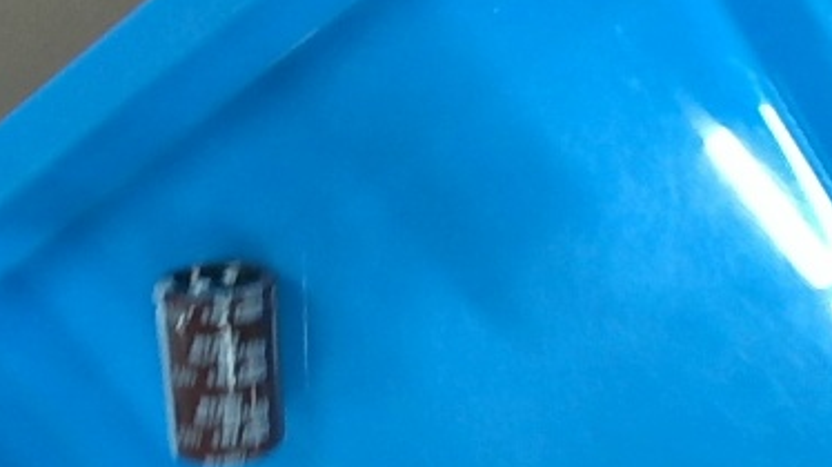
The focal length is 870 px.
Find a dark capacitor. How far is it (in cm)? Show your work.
Position in the image: (219, 361)
Opposite edges: (164, 368), (279, 361)
Size in the image = sqrt((279 - 164)**2 + (368 - 361)**2) = 115 px
Actual size ~ 2.7 cm
Distance from the camera = focal length * actual size / size in the image = 870 * 2.7 / 115 = 20.4 cm
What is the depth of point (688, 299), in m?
0.224
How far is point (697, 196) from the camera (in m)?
0.216
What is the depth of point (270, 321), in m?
0.213
